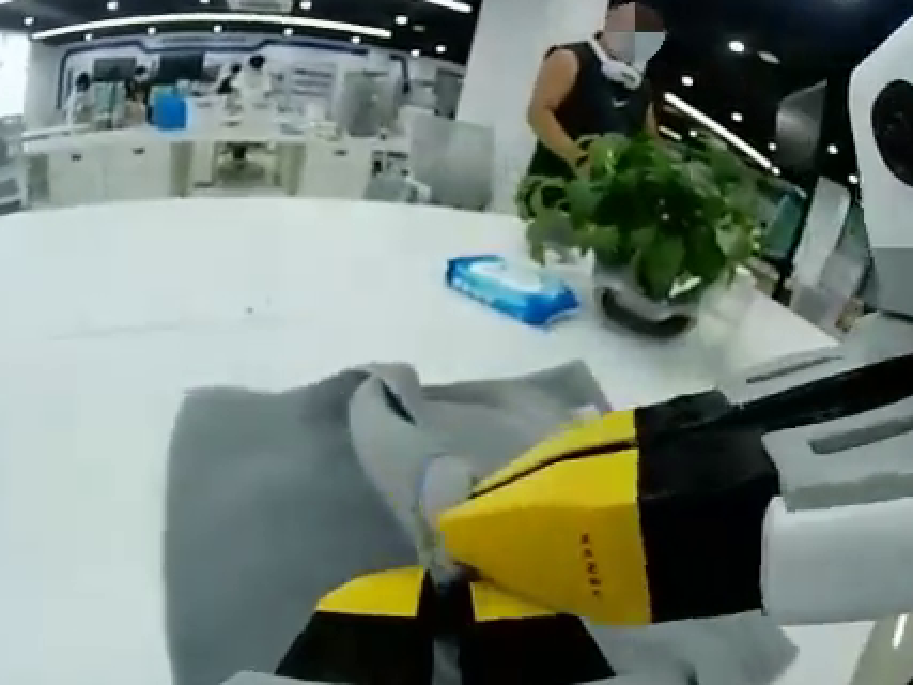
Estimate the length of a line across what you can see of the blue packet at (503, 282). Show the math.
Real span ≈ 17.8 cm
Opposite edges: (457, 259), (568, 315)
Span in pixels = √((568 − 457)² + (315 − 259)²) = 124 px
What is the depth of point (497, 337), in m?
0.53
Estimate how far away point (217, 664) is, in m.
0.17
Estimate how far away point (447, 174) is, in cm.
215.0
